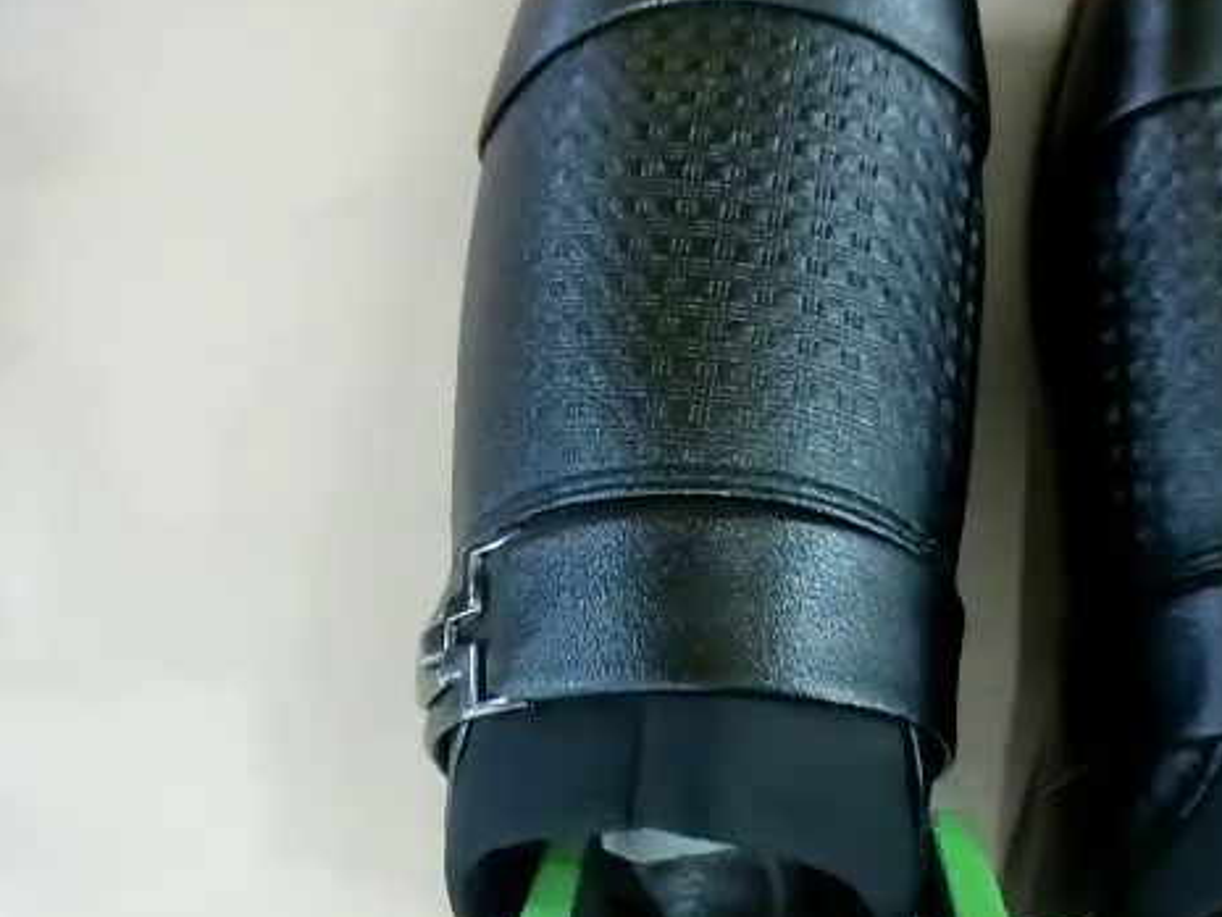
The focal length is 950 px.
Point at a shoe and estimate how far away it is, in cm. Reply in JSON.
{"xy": [695, 634], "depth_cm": 10.6}
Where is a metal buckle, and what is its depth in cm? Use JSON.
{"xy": [455, 694], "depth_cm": 11.6}
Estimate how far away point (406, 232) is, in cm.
17.3
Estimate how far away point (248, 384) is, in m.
0.18
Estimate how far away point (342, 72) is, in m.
0.16
